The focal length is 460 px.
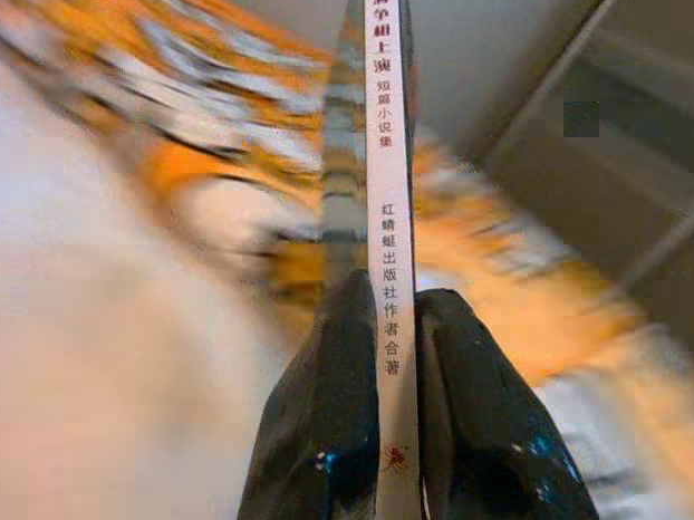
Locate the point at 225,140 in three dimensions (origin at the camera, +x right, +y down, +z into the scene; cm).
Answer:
(-9.7, -9.6, 36.3)

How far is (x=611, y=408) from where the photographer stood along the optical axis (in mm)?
352

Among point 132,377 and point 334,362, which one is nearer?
point 334,362

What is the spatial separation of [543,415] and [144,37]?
24.00 inches

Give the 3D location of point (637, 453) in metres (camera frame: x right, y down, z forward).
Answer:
(0.215, 0.143, 0.328)

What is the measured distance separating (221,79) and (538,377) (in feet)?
1.68

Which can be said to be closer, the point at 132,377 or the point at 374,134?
the point at 374,134

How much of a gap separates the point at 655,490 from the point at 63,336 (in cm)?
38.3

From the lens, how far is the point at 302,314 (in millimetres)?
297

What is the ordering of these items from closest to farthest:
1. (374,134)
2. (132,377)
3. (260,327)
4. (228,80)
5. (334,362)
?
(334,362)
(374,134)
(132,377)
(260,327)
(228,80)

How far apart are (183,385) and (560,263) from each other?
0.66 meters

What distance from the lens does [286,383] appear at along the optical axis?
0.231 ft

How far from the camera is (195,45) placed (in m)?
0.62

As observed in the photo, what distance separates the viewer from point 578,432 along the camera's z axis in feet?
1.04

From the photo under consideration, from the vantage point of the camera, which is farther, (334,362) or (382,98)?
(382,98)

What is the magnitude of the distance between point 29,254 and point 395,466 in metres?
0.25

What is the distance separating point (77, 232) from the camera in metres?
0.28

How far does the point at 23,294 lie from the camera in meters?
0.23

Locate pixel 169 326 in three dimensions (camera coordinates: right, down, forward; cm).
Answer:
(-10.1, 3.8, 25.8)

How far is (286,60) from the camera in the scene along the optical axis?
0.82 meters

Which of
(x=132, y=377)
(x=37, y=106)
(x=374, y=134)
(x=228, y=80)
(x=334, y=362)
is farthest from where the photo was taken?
(x=228, y=80)

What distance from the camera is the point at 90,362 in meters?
0.22

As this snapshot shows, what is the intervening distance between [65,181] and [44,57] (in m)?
0.13
